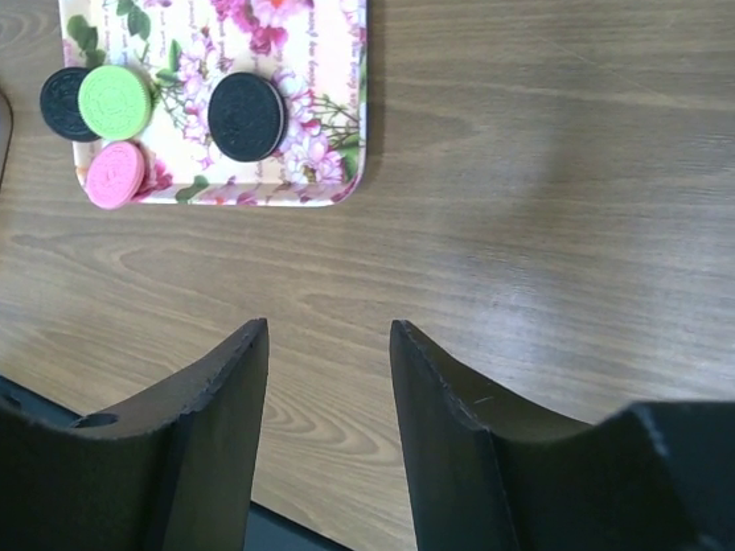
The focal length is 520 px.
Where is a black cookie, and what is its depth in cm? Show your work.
Pixel: (246, 106)
Edge pixels: (247, 73), (247, 161)
Size in the image = 161 - 73 = 88 px
Actual size ~ 4.5 cm
Depth = focal length * actual size / size in the image = 520 * 4.5 / 88 = 26.6 cm
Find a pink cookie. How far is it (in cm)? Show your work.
Pixel: (116, 172)
Edge pixels: (96, 204), (135, 145)
Size in the image = sqrt((135 - 96)**2 + (204 - 145)**2) = 71 px
Actual size ~ 4.5 cm
Depth = focal length * actual size / size in the image = 520 * 4.5 / 71 = 33.0 cm
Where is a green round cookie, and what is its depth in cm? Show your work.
Pixel: (114, 99)
Edge pixels: (87, 76), (141, 130)
Size in the image = sqrt((141 - 87)**2 + (130 - 76)**2) = 76 px
Actual size ~ 4.6 cm
Depth = focal length * actual size / size in the image = 520 * 4.6 / 76 = 31.5 cm
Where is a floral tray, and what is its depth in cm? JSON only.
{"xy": [189, 11], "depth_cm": 28.9}
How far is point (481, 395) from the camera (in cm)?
8.9
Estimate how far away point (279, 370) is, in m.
0.307
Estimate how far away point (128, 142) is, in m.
0.324
